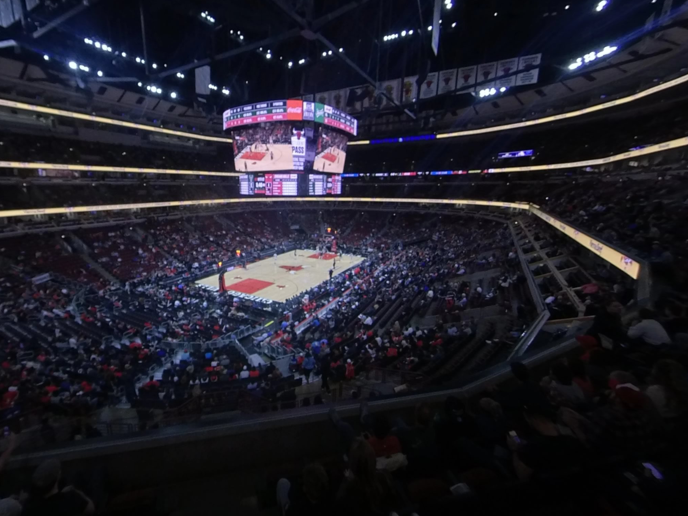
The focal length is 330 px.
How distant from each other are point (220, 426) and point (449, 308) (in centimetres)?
992

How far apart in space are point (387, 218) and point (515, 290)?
1020 inches

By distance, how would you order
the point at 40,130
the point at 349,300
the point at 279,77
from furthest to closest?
1. the point at 279,77
2. the point at 40,130
3. the point at 349,300

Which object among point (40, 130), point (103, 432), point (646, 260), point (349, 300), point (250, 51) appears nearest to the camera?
point (103, 432)

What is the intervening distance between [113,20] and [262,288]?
18.4 metres

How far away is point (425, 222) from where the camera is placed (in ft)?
115

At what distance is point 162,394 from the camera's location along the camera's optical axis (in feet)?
23.2

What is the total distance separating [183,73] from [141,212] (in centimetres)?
1213

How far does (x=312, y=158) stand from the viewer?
2269 cm

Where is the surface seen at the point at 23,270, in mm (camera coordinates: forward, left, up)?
(14482, 16785, -684)

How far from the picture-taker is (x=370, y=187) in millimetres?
41428

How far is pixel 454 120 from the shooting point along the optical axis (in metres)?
35.8

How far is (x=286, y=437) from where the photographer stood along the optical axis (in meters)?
3.78

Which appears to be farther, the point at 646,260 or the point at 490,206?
the point at 490,206

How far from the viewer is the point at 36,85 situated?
1828cm

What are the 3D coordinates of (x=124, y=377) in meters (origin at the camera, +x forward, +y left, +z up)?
(7.72, 5.75, -3.13)

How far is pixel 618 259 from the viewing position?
8.63 meters

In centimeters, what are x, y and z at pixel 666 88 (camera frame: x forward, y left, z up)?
(1825, -1408, 769)

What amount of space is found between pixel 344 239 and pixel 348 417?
110 ft

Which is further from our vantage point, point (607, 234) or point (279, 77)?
point (279, 77)

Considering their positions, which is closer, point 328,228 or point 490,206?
point 490,206

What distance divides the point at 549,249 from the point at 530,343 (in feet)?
30.2

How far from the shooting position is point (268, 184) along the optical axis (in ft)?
77.8
